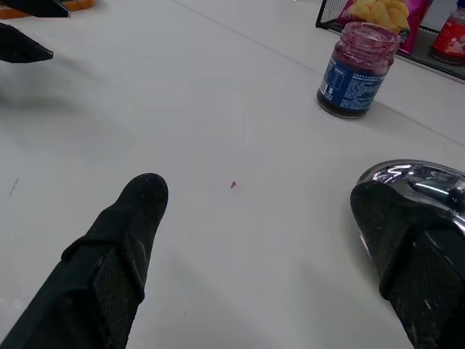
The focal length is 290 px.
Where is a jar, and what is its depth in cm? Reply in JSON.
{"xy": [362, 57], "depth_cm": 25.3}
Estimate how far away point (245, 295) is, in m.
0.160
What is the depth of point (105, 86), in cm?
28.7
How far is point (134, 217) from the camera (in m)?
0.076
